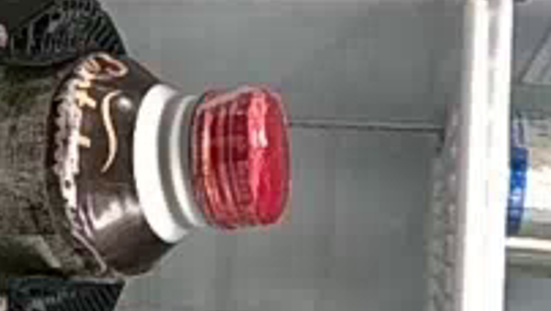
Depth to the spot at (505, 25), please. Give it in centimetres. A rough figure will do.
Close to 19 cm.
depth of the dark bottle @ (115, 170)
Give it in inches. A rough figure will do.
Around 5 in.
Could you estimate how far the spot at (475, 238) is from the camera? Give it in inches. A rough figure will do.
About 7 in.
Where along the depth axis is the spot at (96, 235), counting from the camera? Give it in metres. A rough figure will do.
Estimated at 0.13 m.
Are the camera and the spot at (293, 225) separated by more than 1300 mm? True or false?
False.
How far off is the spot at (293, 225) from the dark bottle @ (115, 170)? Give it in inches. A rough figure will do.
Somewhere around 17 in.
